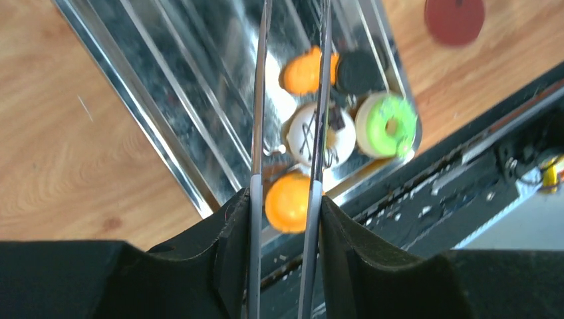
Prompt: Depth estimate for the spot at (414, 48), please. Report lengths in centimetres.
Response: Approx. 32.0 centimetres.

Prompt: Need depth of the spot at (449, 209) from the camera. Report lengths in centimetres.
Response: Approx. 38.5 centimetres.

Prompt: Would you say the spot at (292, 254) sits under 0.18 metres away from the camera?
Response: No.

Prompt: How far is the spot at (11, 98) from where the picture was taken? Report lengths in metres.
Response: Approx. 0.220 metres.

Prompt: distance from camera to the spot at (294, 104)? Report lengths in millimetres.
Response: Approx. 289 millimetres.

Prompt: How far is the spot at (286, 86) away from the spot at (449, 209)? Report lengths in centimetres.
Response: Approx. 28.2 centimetres.

